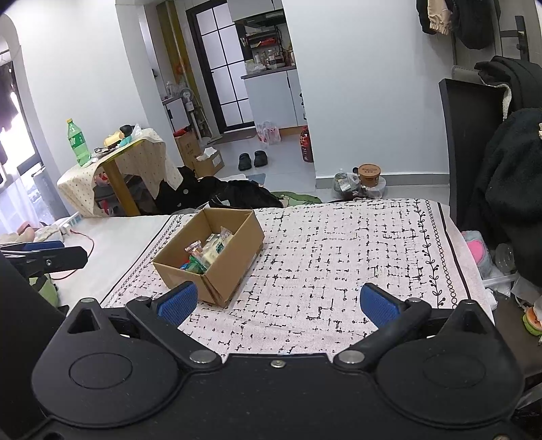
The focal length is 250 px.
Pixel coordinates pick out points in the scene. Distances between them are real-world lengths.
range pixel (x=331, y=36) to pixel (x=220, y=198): 108 centimeters
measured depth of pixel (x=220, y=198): 133 centimeters
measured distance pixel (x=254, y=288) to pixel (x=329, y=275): 15 centimeters
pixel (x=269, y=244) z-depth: 59 centimeters
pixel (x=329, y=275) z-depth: 47 centimeters
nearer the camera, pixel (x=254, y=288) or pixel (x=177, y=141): pixel (x=254, y=288)
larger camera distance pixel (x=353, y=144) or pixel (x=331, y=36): pixel (x=353, y=144)
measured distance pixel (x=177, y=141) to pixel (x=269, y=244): 176 centimeters
